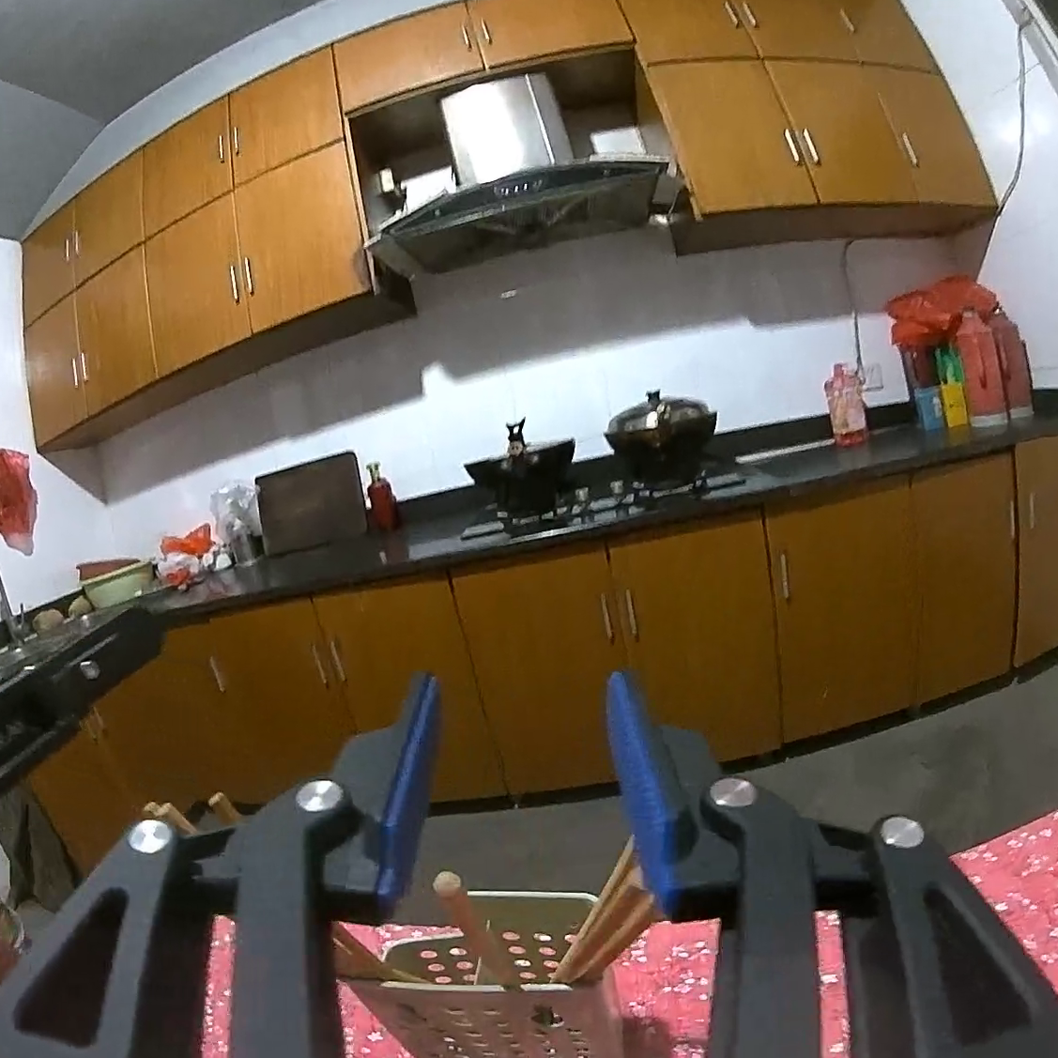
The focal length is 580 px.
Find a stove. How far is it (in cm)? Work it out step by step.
Location: (619, 498)
Opposite edges: (460, 535), (743, 472)
Size in pixels = √((743 - 460)² + (535 - 472)²) = 290 px
Actual size ≈ 78.2 cm
Distance = focal length × actual size / size in pixels = 580 × 78.2 / 290 = 156.4 cm
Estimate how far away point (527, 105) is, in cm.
134.6
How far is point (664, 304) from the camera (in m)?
1.725
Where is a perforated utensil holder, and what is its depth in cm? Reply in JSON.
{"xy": [467, 1028], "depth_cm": 22.1}
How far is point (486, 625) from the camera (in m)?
1.390
